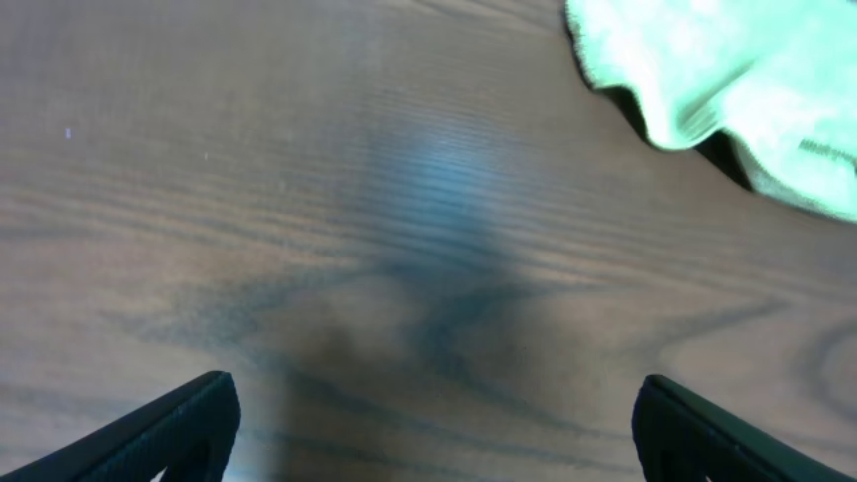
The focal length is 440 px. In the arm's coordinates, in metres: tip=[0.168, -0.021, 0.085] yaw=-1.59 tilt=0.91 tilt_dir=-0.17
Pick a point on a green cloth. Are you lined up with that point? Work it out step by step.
Green cloth: pixel (737, 67)
Spot straight below the gripper: (384, 418)
Gap right in the image ≈ 0.244 m
Gap up in the image ≈ 0.241 m
Image right, in the arm's axes = (cos(yaw), sin(yaw)) = (cos(-1.59), sin(-1.59)) = (-0.019, -1.000)
Image up, in the arm's axes = (-sin(yaw), cos(yaw)) = (1.000, -0.019)
Move = gap right × image right + gap up × image up = 0.244 × (-0.019, -1.000) + 0.241 × (1.000, -0.019) = (0.236, -0.249) m
New position = tip + move = (0.168, -0.021) + (0.236, -0.249) = (0.404, -0.270) m
Length of the move = √(0.236² + (-0.249)²) = 0.343 m
Lined up (within 0.02 m)? 0.343 ≥ 0.02, so no
